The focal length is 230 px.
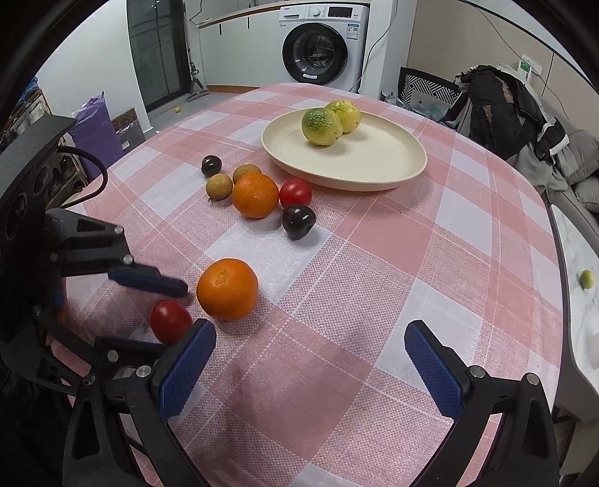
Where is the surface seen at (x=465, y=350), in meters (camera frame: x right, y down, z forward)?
(0.118, 0.070, 0.135)

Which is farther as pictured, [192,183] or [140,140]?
[140,140]

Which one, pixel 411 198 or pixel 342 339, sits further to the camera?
pixel 411 198

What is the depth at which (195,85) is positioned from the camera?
69.62 inches

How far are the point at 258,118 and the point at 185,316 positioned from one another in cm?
34.0

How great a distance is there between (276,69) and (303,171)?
1.849 meters

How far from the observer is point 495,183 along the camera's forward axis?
0.885 ft

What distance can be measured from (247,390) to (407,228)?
0.186 m

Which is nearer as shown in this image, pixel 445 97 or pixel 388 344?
pixel 388 344

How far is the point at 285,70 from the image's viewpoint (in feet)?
4.356

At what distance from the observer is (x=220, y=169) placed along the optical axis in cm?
24.4

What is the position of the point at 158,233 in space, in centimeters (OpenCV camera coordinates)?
(-14.7, -2.4, 18.8)

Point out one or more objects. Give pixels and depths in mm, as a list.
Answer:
- shallow cream plate [374, 164]: 251 mm

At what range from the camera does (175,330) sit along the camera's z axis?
11.9cm

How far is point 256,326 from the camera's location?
146 millimetres

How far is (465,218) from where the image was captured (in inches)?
8.39

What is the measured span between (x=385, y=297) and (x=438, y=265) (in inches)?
2.45

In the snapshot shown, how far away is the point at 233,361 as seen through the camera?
0.131 meters
